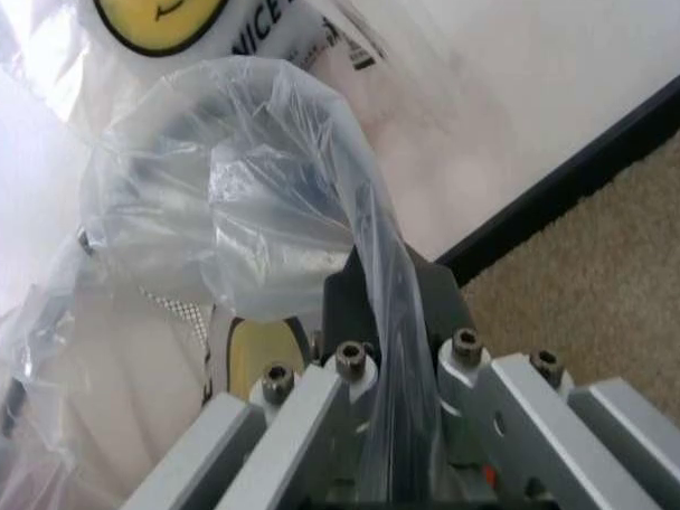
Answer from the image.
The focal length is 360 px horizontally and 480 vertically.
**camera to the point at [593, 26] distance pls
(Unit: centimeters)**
It's about 31.9 centimeters away.

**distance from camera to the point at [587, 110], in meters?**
It's about 0.359 meters away.

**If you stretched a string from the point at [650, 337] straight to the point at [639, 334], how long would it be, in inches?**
About 0.3 inches, straight-line.

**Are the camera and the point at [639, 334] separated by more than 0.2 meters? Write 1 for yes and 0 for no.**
1

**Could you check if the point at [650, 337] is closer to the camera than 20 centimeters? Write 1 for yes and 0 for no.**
0

